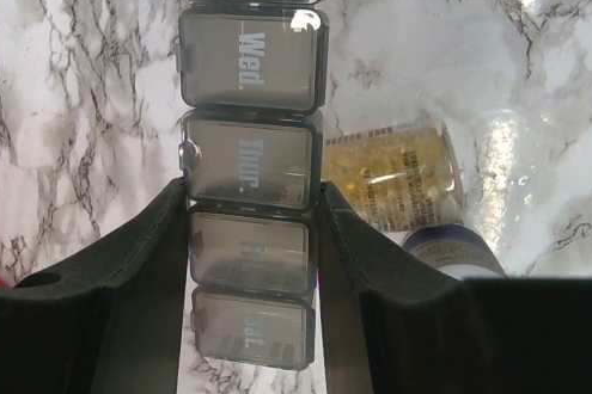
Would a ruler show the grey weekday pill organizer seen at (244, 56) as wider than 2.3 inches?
nope
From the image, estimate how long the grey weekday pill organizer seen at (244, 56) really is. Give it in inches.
1.6
